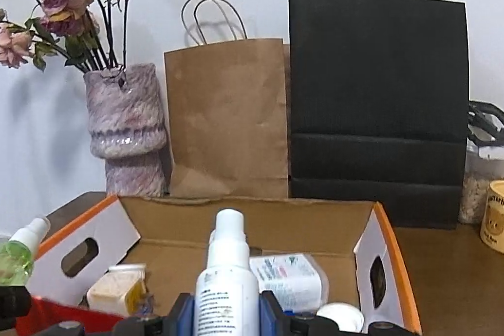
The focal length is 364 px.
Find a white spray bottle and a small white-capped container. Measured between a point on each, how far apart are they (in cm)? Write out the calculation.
White spray bottle: at (225, 312), depth ≈ 12.7 cm
Small white-capped container: at (118, 290), depth ≈ 31.3 cm
Offset in the image plane ≈ 10.3 cm
Depth offset = 31.3 - 12.7 = 18.6 cm
Straight-line distance = sqrt(offset in the image plane^2 + depth offset^2) = sqrt(10.3^2 + 18.6^2) = 21.3 cm
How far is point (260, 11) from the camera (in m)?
0.53
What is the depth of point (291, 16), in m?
0.43
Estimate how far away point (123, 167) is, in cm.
58.1
